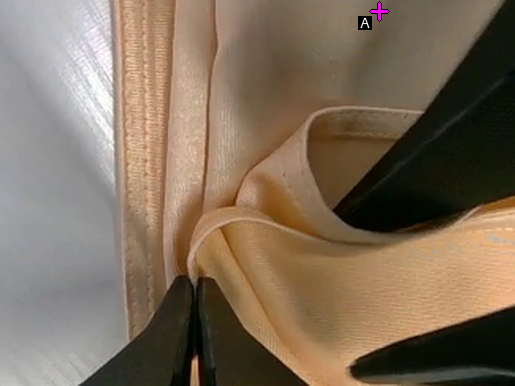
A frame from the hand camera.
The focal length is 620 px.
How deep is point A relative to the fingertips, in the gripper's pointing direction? about 51 millimeters
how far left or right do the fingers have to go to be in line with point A right 45 millimeters
